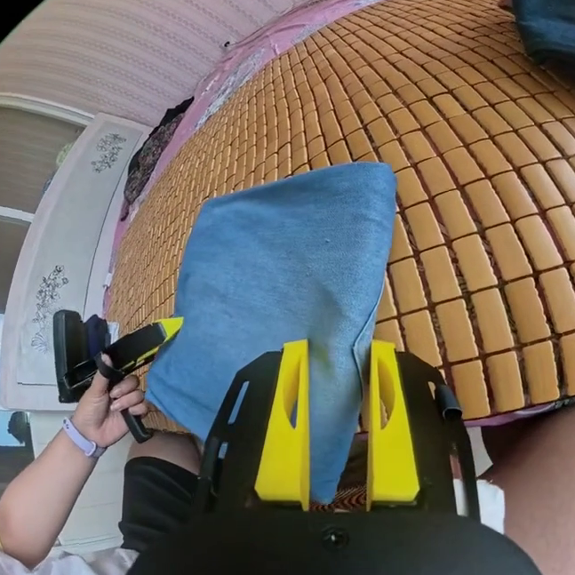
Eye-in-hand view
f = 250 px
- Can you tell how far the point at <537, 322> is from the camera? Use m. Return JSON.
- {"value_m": 0.100}
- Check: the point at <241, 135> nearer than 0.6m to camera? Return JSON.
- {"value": true}
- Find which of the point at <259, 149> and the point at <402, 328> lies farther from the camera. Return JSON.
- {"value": "point at <259, 149>"}
